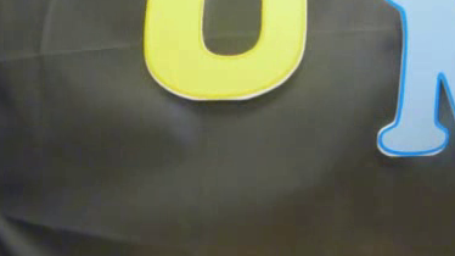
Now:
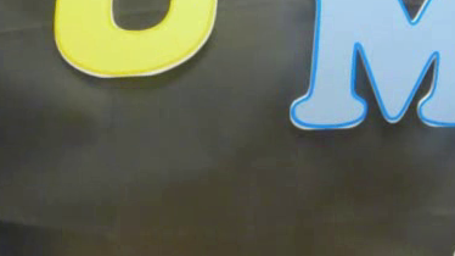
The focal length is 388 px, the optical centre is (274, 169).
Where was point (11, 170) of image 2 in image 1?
[95, 184]
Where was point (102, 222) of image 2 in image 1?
[187, 239]
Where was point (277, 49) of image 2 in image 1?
[365, 77]
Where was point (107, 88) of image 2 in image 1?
[197, 110]
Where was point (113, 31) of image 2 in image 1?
[204, 54]
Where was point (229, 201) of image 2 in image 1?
[314, 223]
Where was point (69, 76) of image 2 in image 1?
[159, 96]
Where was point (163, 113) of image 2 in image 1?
[254, 137]
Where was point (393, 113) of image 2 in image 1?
out of view
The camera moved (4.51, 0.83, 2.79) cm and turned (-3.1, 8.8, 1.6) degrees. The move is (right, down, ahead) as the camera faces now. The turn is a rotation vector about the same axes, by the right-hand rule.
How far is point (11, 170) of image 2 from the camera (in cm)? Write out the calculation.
Match in image 1: (95, 184)
Lens distortion: too large to triangulate
Estimated depth ≈ 63.1 cm
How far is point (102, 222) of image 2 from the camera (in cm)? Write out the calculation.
Match in image 1: (187, 239)
Lens distortion: too large to triangulate
Estimated depth ≈ 65.9 cm
